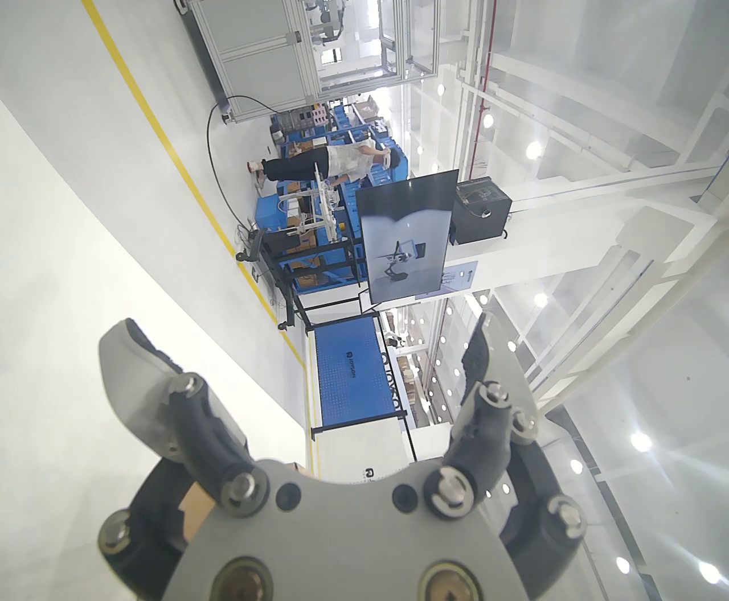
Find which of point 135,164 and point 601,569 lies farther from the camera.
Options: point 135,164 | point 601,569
point 601,569
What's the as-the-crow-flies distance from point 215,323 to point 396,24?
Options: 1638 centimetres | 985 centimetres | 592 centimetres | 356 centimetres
356 centimetres
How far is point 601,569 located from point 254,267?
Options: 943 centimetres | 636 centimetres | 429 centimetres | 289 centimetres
636 centimetres
